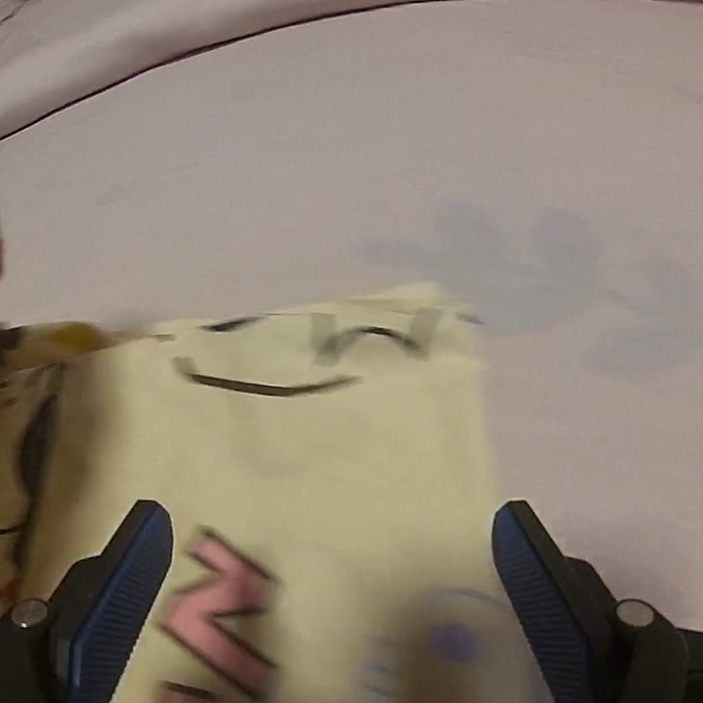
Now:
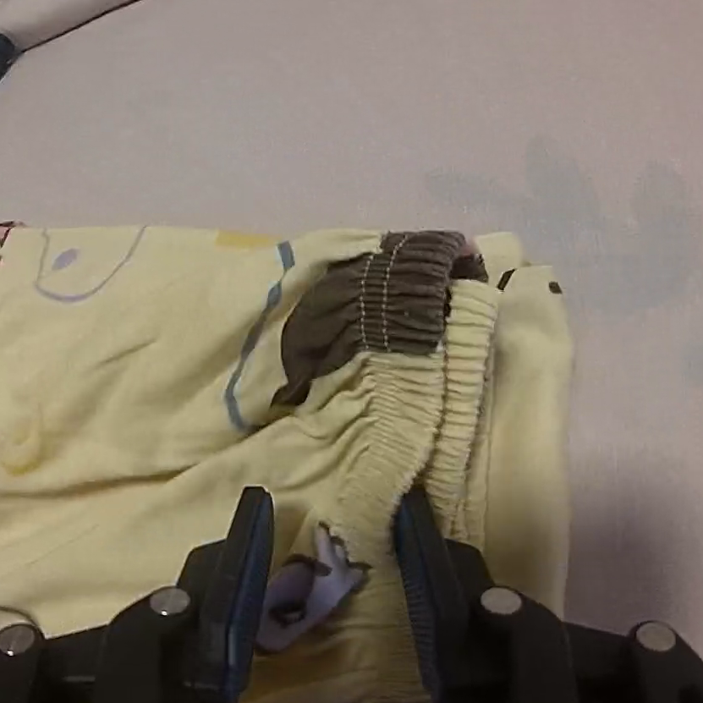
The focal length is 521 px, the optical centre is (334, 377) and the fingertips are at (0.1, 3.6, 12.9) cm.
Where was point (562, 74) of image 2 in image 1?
[468, 144]
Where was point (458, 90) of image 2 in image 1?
[377, 171]
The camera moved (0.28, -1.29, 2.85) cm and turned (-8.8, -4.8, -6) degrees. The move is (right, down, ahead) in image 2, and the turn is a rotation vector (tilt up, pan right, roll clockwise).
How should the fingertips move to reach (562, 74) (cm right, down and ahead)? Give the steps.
Same point in image 1: (468, 144)
Lens distortion: too large to triangulate
Depth ≈ 18.1 cm
Right of the camera ≈ 9.9 cm
Down from the camera ≈ -13.1 cm
Offset = (right, down, depth) − fingertips = (9.9, -13.1, 18.1) − (0.1, 3.6, 12.9) = (9.8, -16.7, 5.2) cm
Between the fingers? no
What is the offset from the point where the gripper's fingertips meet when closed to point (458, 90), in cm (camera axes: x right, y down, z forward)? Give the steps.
Same point in image 1: (377, 171)
Lens distortion: too large to triangulate
Depth ≈ 19.2 cm
Right of the camera ≈ 5.3 cm
Down from the camera ≈ -12.2 cm
Offset = (right, down, depth) − fingertips = (5.3, -12.2, 19.2) − (0.1, 3.6, 12.9) = (5.2, -15.8, 6.3) cm
Between the fingers? no
